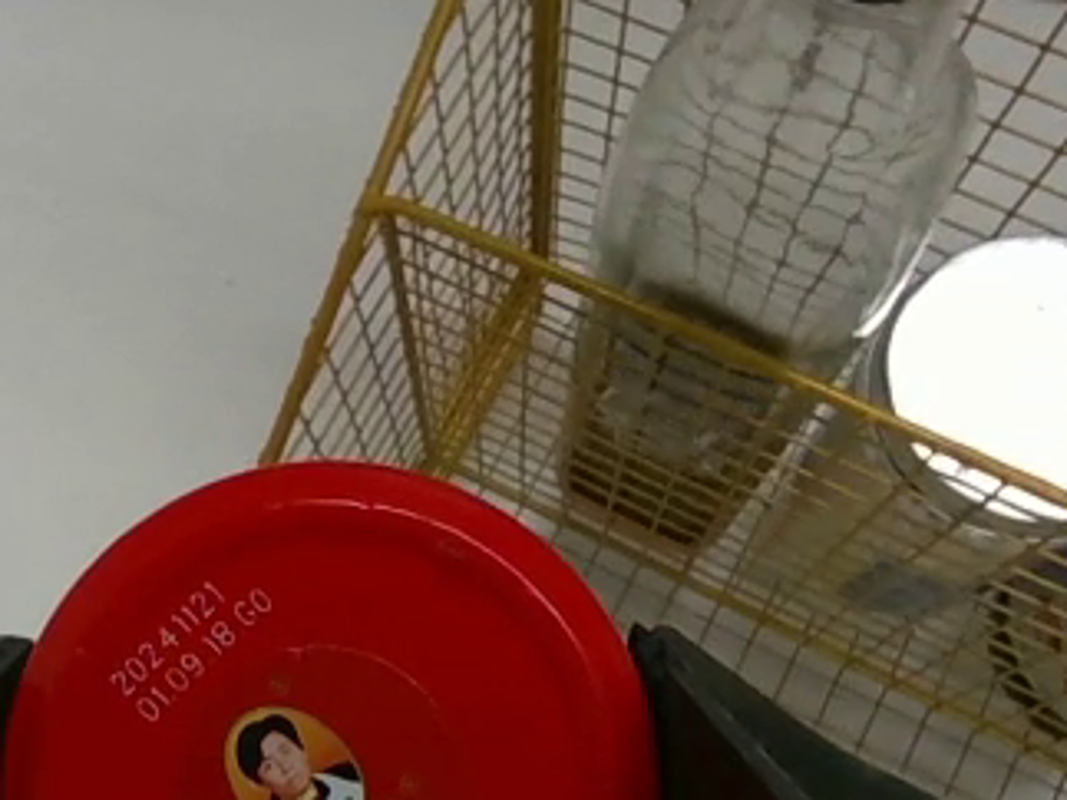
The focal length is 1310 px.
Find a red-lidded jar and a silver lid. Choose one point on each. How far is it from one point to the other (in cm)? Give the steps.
Red-lidded jar: pixel (328, 781), depth ≈ 12.2 cm
Silver lid: pixel (1042, 352), depth ≈ 24.3 cm
Offset across the image ≈ 13.9 cm
Depth offset = 24.3 - 12.2 = 12.1 cm
Distance = sqrt(offset across the image^2 + depth offset^2) = sqrt(13.9^2 + 12.1^2) = 18.4 cm
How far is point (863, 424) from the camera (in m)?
0.238
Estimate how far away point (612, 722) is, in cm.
12.3
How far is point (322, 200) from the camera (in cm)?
47.4
